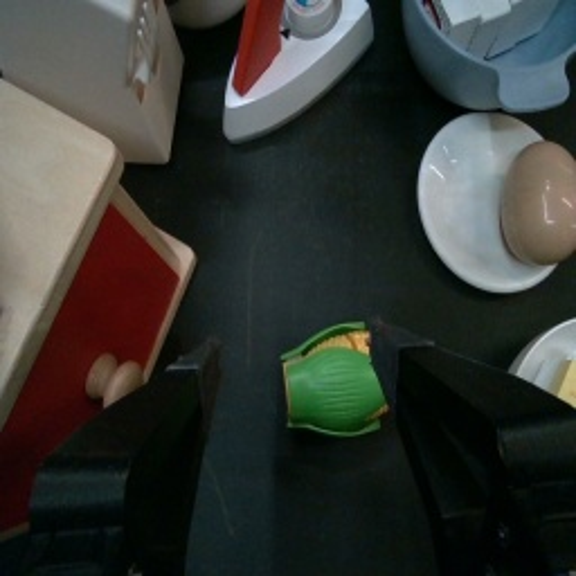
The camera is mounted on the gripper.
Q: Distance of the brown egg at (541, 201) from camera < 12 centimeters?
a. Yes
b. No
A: b.
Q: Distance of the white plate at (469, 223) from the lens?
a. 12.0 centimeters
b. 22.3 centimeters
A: b.
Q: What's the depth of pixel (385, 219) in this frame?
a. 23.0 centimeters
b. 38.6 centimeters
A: a.
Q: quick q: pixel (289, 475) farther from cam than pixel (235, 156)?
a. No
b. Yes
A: a.
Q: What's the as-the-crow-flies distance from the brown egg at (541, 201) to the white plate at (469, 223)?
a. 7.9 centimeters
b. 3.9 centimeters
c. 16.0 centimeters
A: b.
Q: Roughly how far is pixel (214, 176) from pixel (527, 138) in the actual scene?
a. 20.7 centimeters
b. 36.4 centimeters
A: a.
